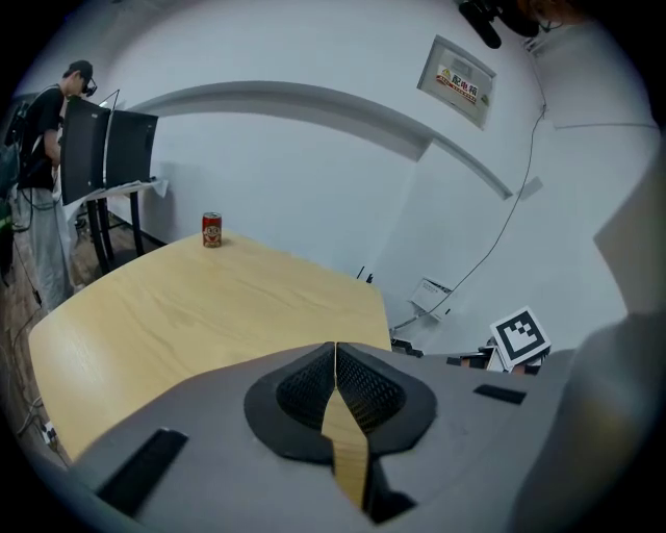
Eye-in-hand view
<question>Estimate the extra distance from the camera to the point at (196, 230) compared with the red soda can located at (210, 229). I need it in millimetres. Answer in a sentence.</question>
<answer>In this image, the point at (196, 230) is behind the red soda can located at (210, 229) by roughly 725 millimetres.</answer>
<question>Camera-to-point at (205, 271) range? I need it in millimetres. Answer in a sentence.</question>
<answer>From where the picture was taken, the point at (205, 271) is about 290 millimetres away.</answer>
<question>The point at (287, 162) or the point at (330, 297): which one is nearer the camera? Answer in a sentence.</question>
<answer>Looking at the point at (287, 162) and the point at (330, 297), the camera sits closer to the point at (330, 297).</answer>
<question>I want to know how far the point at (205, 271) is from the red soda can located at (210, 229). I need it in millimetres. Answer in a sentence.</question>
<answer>A straight line from the point at (205, 271) to the red soda can located at (210, 229) would be 121 millimetres long.</answer>
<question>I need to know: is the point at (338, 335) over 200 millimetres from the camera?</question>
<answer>Yes</answer>
